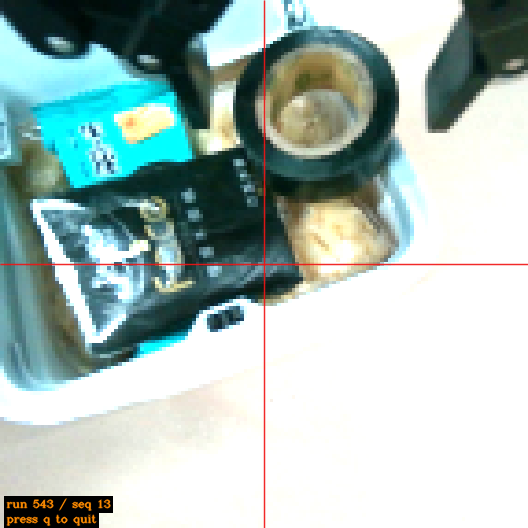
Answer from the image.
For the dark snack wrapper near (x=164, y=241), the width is seventy-two millimetres.
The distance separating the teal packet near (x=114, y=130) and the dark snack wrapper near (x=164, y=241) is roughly fifty-eight millimetres.
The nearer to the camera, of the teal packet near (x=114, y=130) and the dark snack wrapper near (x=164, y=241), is the dark snack wrapper.
